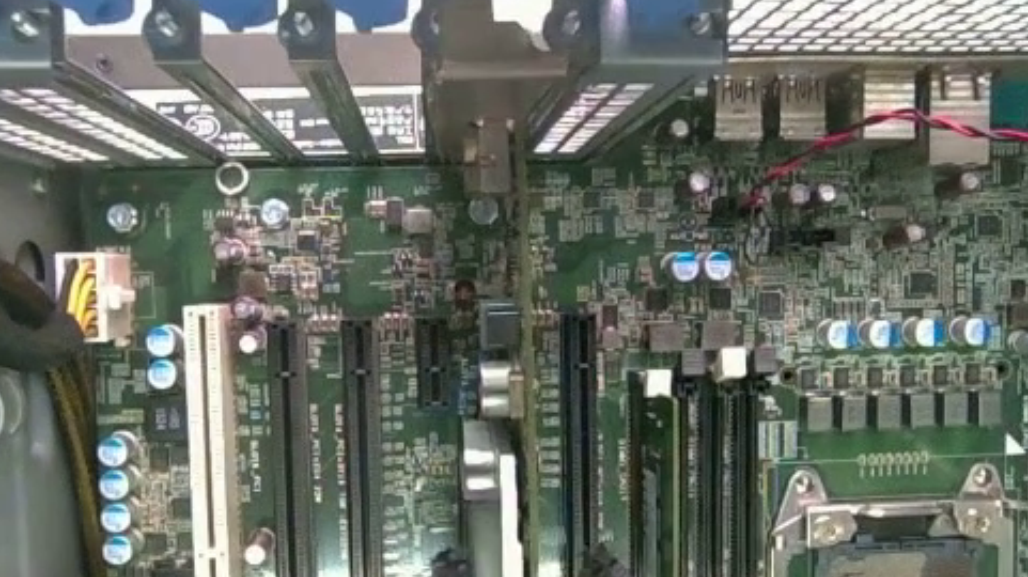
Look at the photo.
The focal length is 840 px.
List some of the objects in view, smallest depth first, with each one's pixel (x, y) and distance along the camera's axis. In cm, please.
blue capacitor: [116, 484]; 22.7 cm
blue capacitor: [116, 449]; 22.7 cm
blue capacitor: [719, 266]; 23.3 cm
black memory slot: [432, 336]; 23.4 cm

